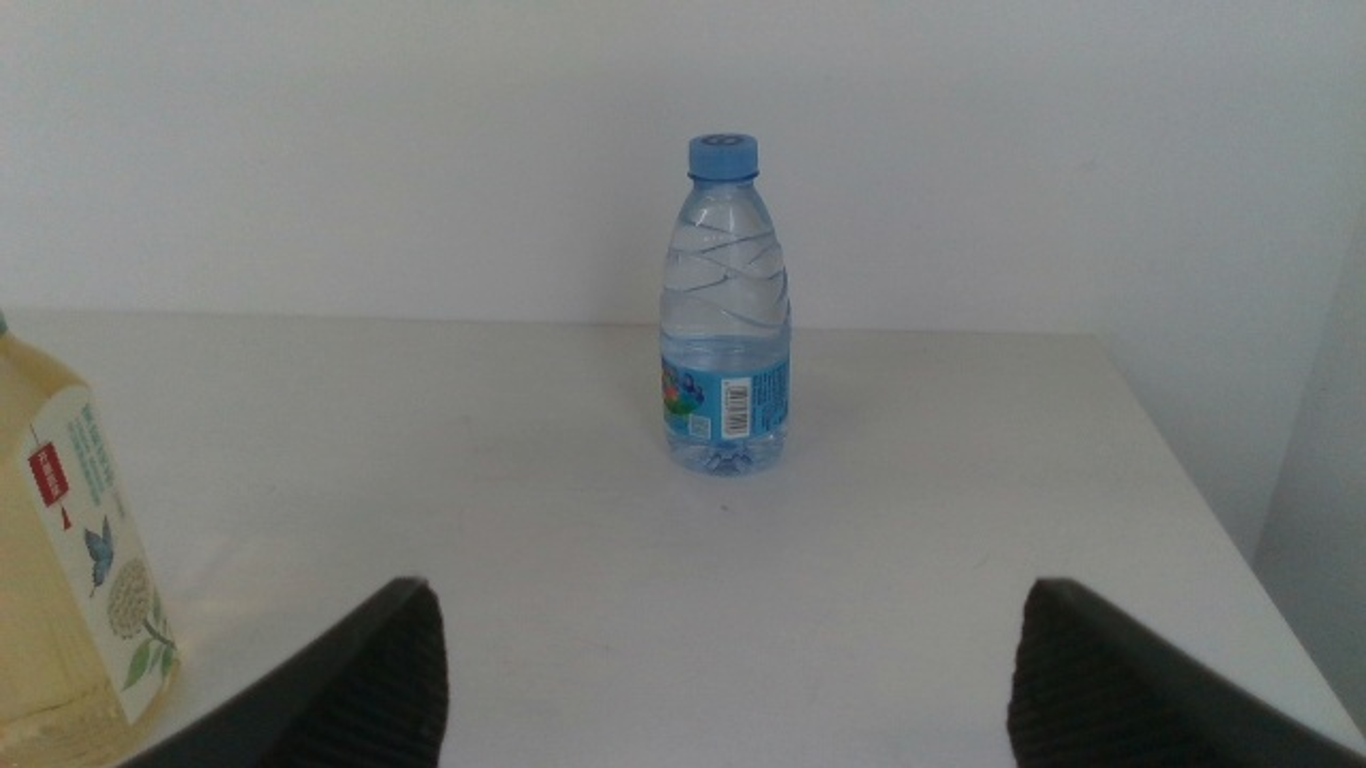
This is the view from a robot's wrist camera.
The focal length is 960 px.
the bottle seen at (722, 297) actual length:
17 cm
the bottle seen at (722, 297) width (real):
6 cm
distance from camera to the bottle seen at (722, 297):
45 cm
